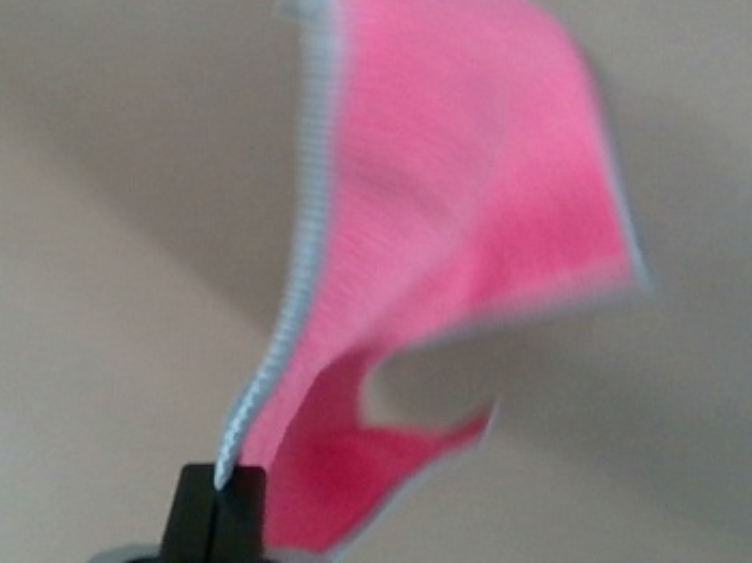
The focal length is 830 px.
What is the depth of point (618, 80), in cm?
33.4
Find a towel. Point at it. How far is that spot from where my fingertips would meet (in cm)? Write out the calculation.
Where the fingertips would meet: at (227, 514), depth ≈ 16.4 cm
Towel: at (420, 251), depth ≈ 27.3 cm
Ahead = object depth - fingertip depth = 27.3 - 16.4 = 10.9 cm
Right of the fingertips ≈ 5.7 cm
Down from the fingertips ≈ -4.7 cm
Total distance = sqrt(ahead^2 + right^2 + down^2) = sqrt(10.9^2 + 5.7^2 + (-4.7)^2) = 13.2 cm
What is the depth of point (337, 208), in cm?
26.2
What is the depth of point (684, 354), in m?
0.364
